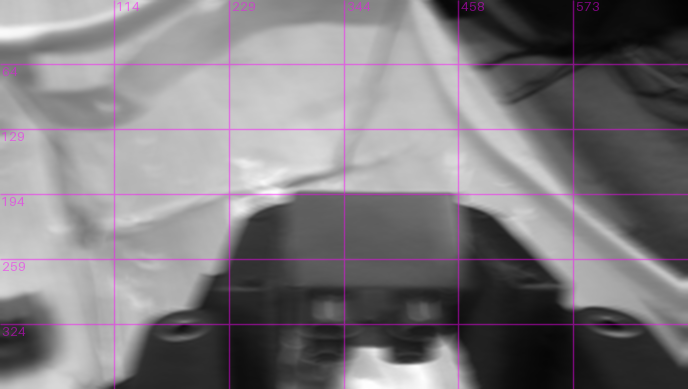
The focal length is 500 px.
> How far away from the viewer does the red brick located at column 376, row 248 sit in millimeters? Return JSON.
{"estimate_mm": 87}
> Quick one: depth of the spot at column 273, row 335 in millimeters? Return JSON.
{"estimate_mm": 74}
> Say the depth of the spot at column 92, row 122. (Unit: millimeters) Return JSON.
{"estimate_mm": 183}
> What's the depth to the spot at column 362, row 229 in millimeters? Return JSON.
{"estimate_mm": 89}
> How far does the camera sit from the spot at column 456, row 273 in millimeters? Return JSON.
{"estimate_mm": 85}
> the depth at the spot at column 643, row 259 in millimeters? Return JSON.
{"estimate_mm": 137}
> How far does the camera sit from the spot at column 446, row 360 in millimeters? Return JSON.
{"estimate_mm": 328}
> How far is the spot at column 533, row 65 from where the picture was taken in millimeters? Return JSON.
{"estimate_mm": 1570}
